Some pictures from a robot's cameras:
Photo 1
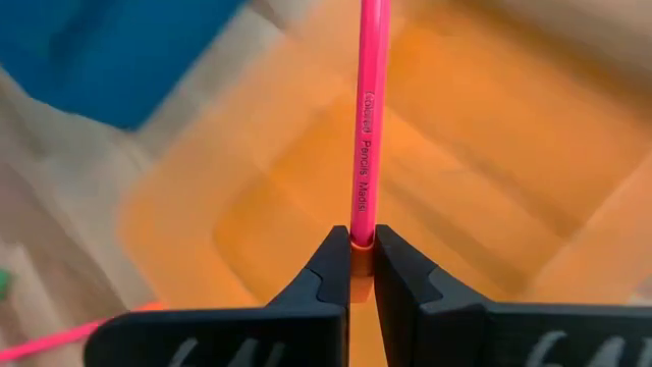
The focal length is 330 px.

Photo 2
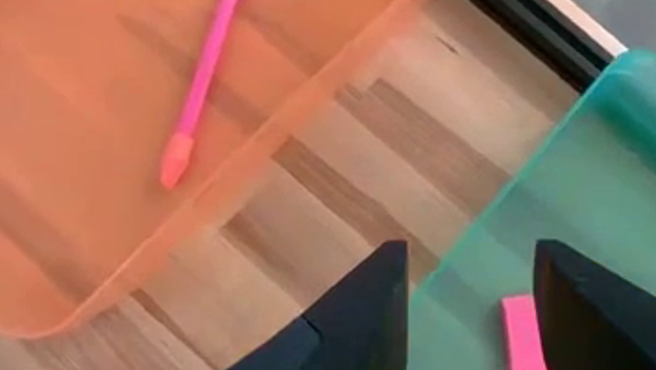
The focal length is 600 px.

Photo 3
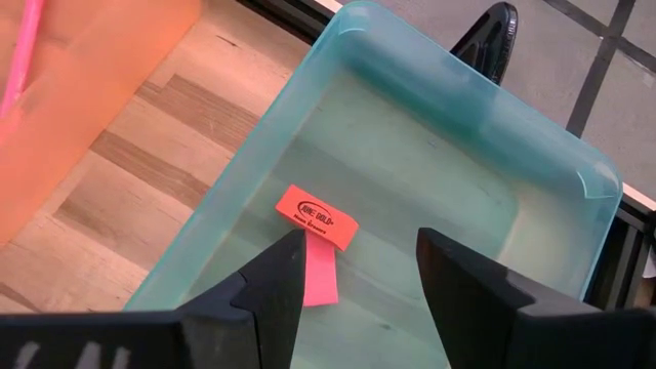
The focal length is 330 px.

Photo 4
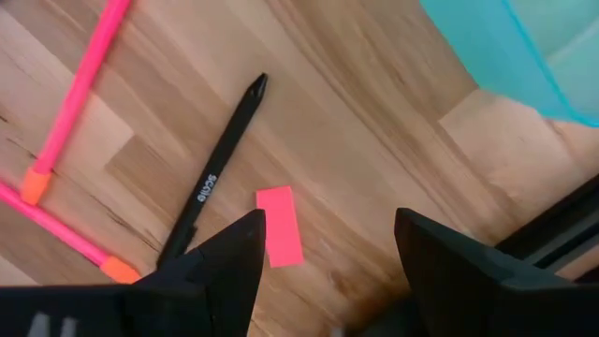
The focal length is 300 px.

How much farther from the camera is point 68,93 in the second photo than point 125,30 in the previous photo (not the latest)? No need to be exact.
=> 141 millimeters
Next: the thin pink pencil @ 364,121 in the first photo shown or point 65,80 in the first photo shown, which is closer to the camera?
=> the thin pink pencil @ 364,121 in the first photo shown
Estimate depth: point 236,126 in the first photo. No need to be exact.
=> approx. 250 millimeters
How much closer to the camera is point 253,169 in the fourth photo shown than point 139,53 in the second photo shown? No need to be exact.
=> 136 millimeters
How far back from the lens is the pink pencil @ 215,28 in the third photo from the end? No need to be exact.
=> approx. 316 millimeters
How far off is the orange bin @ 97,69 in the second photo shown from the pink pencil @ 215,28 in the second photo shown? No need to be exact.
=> approx. 61 millimeters
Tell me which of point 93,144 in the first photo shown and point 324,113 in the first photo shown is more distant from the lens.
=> point 93,144 in the first photo shown
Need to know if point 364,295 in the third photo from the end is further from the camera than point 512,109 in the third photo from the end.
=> no
